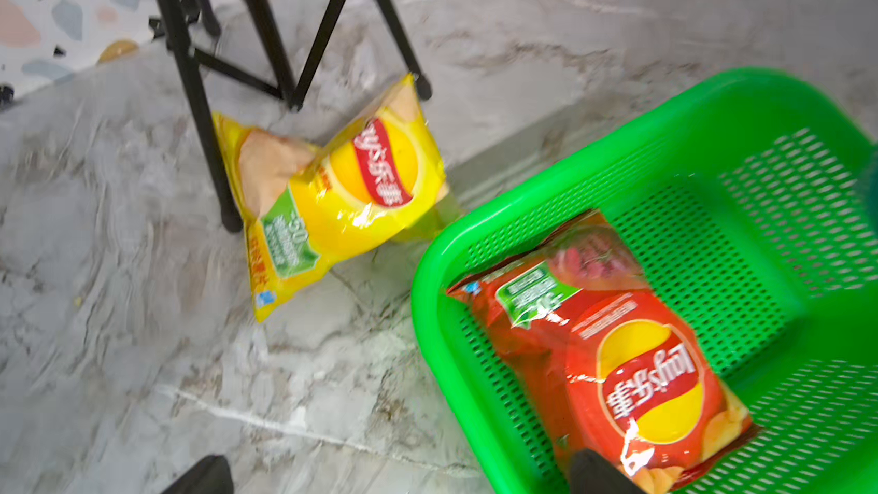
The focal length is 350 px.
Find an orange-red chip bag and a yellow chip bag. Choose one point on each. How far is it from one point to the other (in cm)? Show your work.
Orange-red chip bag: pixel (603, 355), depth ≈ 24.2 cm
Yellow chip bag: pixel (327, 201), depth ≈ 26.1 cm
Gap across the image ≈ 22.2 cm
Depth gap = 26.1 − 24.2 = 1.9 cm
Distance = √(gap across the image² + depth gap²) = √(22.2² + 1.9²) = 22.3 cm
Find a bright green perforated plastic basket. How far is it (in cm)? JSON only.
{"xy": [721, 182], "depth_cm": 33.9}
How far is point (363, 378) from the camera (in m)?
0.31
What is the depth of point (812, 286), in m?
0.31
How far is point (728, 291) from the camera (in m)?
0.33
